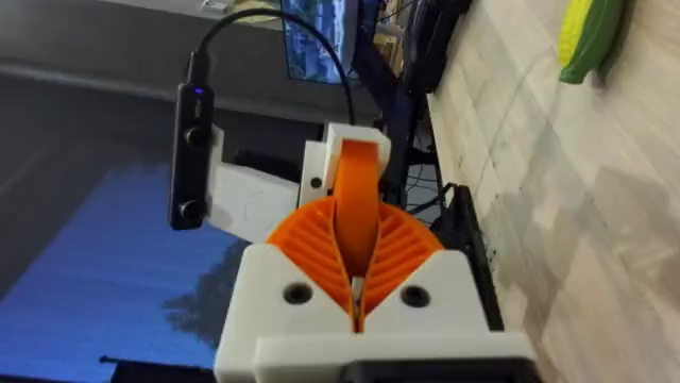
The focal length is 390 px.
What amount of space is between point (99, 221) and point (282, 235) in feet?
9.103

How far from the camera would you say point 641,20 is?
0.837 ft

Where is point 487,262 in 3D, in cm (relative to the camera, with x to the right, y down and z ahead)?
(14.8, 7.9, 40.4)

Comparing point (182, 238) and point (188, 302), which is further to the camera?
point (182, 238)

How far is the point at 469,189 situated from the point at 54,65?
3.647m

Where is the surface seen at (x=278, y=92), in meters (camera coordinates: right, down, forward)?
(-0.541, -0.772, 3.201)

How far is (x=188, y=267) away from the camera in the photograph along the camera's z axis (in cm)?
236.1

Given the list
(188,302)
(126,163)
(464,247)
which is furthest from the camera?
(126,163)

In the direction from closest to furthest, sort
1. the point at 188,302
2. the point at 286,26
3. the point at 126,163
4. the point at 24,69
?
the point at 286,26 → the point at 188,302 → the point at 126,163 → the point at 24,69

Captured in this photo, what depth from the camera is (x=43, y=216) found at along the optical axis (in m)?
2.470

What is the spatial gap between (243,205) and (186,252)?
7.584ft

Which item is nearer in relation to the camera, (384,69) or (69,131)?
(384,69)

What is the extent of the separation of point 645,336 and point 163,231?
263.0 centimetres

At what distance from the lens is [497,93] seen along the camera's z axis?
45.7cm

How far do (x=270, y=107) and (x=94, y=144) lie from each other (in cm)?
132.8

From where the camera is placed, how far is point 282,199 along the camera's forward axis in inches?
11.90

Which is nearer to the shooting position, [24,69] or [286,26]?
[286,26]

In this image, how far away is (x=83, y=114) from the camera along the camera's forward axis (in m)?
2.963

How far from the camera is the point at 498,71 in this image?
1.522 feet

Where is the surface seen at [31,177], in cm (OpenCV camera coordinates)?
(-211.6, -5.9, 262.6)

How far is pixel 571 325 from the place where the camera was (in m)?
0.266

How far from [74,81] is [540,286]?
3.723 metres

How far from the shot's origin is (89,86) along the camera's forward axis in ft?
10.182
